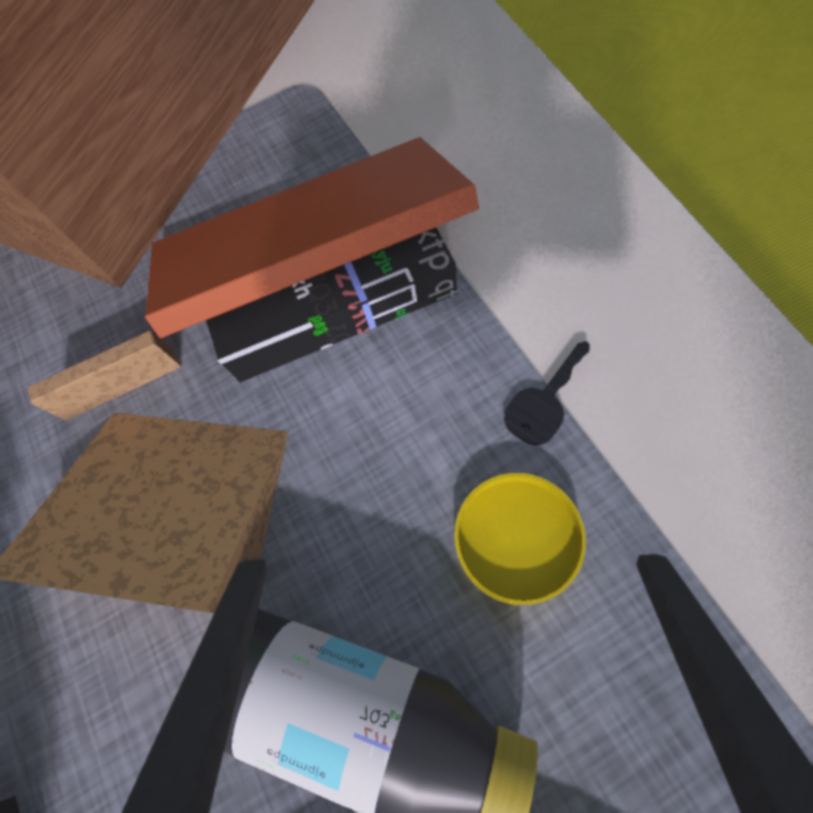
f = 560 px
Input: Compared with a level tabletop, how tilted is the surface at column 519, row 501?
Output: 0 degrees
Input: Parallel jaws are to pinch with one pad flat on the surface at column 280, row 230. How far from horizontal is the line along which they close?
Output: 65 degrees
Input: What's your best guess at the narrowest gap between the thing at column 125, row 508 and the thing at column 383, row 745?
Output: 1.1 cm
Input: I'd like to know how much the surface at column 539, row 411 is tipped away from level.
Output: 0 degrees
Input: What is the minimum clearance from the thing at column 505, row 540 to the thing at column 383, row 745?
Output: 3.4 cm
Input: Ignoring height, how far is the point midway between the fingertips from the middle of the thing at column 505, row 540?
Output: 3.0 cm
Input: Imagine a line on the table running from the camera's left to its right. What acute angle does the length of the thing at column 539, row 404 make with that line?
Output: 52 degrees
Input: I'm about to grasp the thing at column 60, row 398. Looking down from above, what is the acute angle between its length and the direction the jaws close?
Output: 25 degrees
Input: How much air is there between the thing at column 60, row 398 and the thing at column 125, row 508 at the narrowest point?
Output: 0.7 cm
